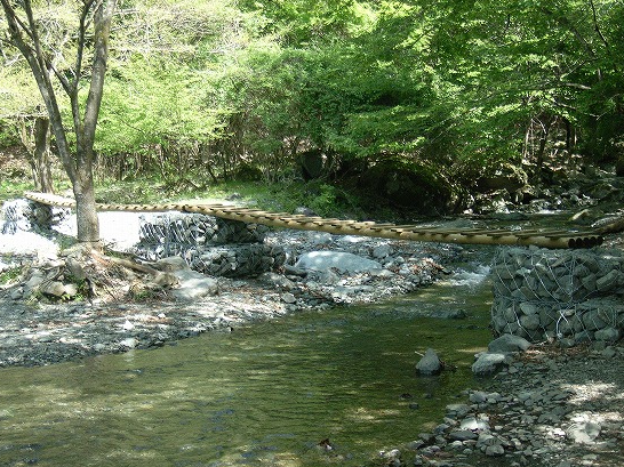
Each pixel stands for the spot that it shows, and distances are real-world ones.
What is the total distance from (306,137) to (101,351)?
10.7 metres

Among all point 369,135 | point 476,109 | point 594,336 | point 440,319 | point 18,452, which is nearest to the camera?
point 18,452

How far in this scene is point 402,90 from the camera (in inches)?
609

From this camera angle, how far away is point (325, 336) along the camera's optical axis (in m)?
7.62

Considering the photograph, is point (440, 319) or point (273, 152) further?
point (273, 152)

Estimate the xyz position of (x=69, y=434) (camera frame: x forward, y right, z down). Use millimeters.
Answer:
(4790, -1722, 1426)

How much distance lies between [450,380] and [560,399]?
1082 mm

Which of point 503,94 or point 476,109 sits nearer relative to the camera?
point 503,94

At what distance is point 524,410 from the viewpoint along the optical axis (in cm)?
479

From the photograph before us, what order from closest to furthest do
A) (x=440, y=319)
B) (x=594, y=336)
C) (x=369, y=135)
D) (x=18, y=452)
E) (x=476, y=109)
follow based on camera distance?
(x=18, y=452), (x=594, y=336), (x=440, y=319), (x=476, y=109), (x=369, y=135)

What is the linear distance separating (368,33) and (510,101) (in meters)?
4.53

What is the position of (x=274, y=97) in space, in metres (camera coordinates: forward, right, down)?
(16.88, -0.93, -3.39)

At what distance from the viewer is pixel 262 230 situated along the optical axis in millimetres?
11003

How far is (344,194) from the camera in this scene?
16.2m

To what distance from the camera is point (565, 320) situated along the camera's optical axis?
6.26m

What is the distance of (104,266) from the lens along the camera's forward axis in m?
9.19

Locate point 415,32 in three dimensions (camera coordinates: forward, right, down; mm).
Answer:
(11869, 1811, -3524)

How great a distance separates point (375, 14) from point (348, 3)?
4970mm

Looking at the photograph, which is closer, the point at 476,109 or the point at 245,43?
the point at 476,109

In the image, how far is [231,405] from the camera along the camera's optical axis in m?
5.38

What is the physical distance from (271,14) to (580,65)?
12.8 meters

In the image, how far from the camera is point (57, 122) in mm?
9451

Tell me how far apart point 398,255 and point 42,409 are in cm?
798
